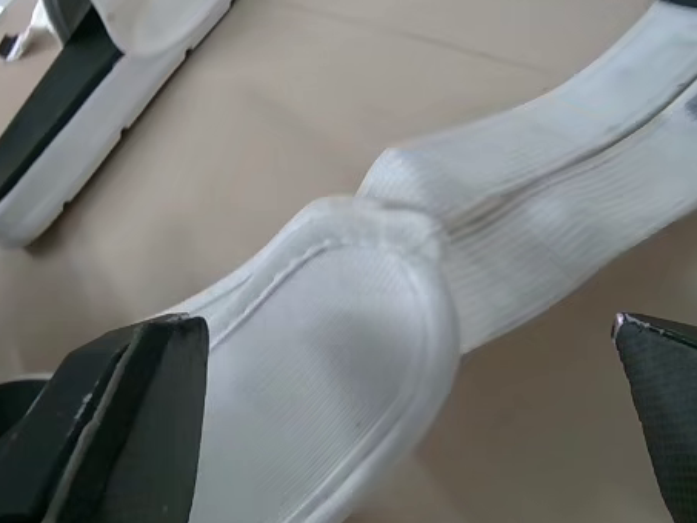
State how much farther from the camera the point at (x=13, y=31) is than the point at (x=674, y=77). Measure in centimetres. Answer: 40.3 cm
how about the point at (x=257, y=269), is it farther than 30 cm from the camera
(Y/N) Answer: N
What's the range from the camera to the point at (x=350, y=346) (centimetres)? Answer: 11.4 cm
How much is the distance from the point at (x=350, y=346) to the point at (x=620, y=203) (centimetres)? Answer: 6.6 cm
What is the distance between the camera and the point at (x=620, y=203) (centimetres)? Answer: 12.8 cm
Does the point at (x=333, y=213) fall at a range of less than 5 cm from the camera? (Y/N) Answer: N
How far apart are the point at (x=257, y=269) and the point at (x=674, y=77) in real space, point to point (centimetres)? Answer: 10.6 cm
